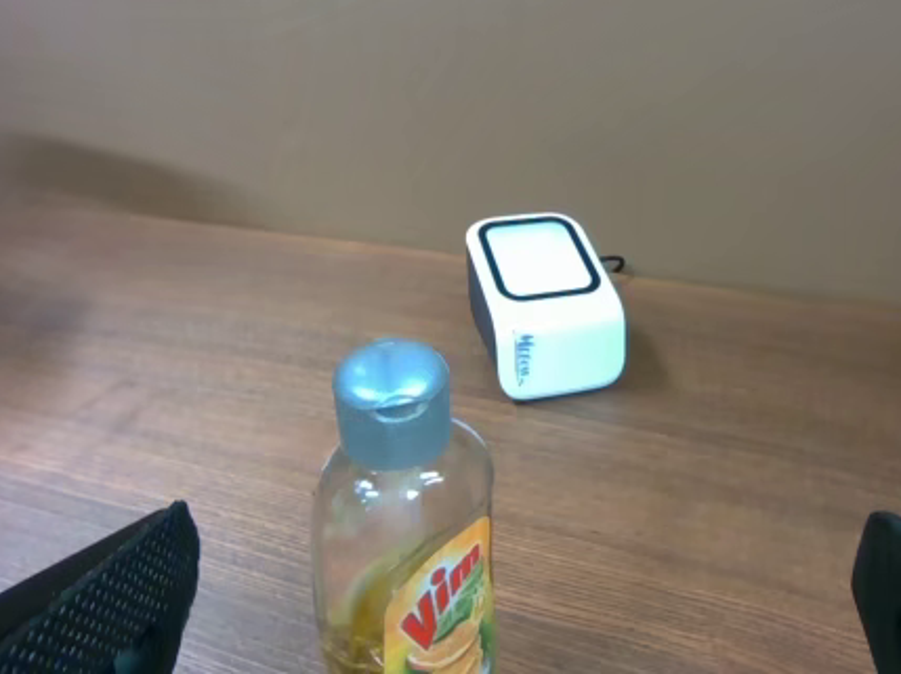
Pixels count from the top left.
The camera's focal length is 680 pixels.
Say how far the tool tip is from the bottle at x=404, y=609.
Around 11.8 centimetres
